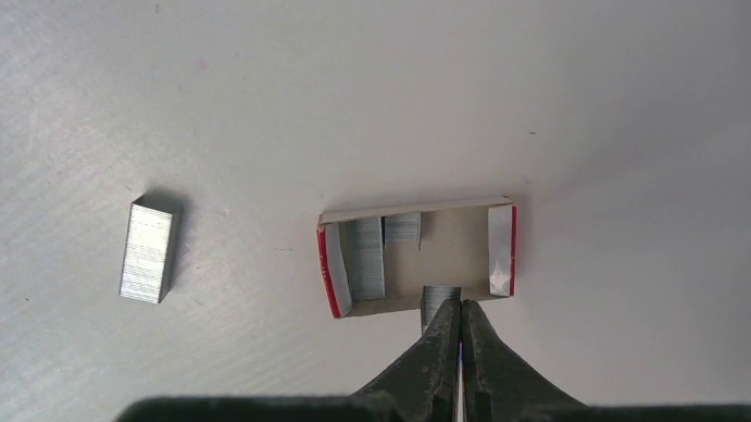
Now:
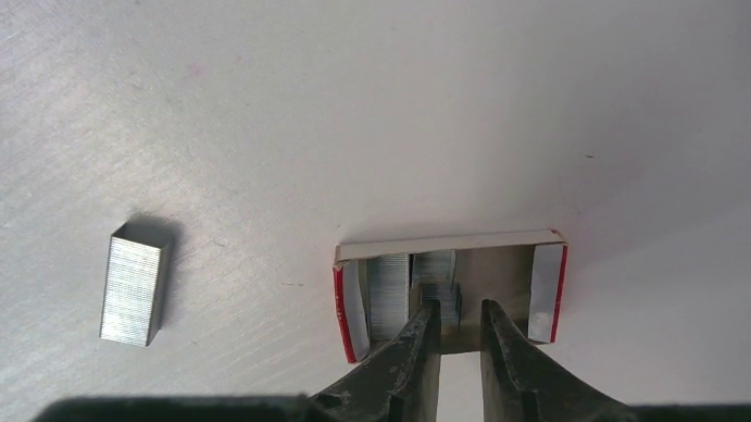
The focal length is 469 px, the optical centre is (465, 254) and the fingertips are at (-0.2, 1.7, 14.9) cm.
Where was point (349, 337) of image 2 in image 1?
[334, 296]
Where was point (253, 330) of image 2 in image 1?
[251, 290]
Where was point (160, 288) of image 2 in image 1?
[171, 252]
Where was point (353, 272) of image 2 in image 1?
[335, 236]
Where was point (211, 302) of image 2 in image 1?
[214, 265]
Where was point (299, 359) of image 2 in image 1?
[292, 317]
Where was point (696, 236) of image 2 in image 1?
[629, 199]
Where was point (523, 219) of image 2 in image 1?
[479, 184]
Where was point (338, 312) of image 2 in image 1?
[323, 273]
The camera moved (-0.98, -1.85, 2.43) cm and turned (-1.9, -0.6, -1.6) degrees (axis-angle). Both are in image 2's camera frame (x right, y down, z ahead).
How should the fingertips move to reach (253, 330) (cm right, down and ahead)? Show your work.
In image 1: (251, 290)
Lens distortion: small
Corrected for the turn = (251, 290) rotated by (1.9, 0.6, 1.6) degrees = (257, 268)
Disparity in y = 268 - 330 = -62 px
Pixels from centre = 268 - 254 = 14 px
Depth = (focal length × move down - pixels from centre × move ahead) / disparity = (469 × (-1.85) - 14 × 2.43) / (-62) = (-867.65 - 34.02) / (-62) = -901.67 / (-62) = 14.5 cm
Right of the camera = (x - centre x) × depth / focal length = (253 - 465) × 14.5 / 469 = -6.6 cm
Down from the camera = (y - centre y) × depth / focal length = (330 - 254) × 14.5 / 469 = 2.3 cm
From the fingertips = (right, down, depth) - fingertips = (-6.6, 2.3, 14.5) - (-0.2, 1.7, 14.9) = (-6.4, 0.6, -0.4) cm
Between the fingers? no
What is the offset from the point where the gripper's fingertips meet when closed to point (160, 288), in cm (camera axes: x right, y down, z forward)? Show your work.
In image 1: (171, 252)
Lens distortion: small
Corrected for the turn = (171, 252) rotated by (1.9, 0.6, 1.6) degrees = (178, 228)
Disparity in y = 228 - 288 = -60 px
Pixels from centre = 228 - 254 = -26 px
Depth = (focal length × move down - pixels from centre × move ahead) / disparity = (469 × (-1.85) - (-26) × 2.43) / (-60) = (-867.65 - (-63.18)) / (-60) = -804.47 / (-60) = 13.4 cm
Right of the camera = (x - centre x) × depth / focal length = (160 - 465) × 13.4 / 469 = -8.7 cm
Down from the camera = (y - centre y) × depth / focal length = (288 - 254) × 13.4 / 469 = 1.0 cm
From the fingertips = (right, down, depth) - fingertips = (-8.7, 1.0, 13.4) - (-0.2, 1.7, 14.9) = (-8.5, -0.7, -1.5) cm
Between the fingers? no
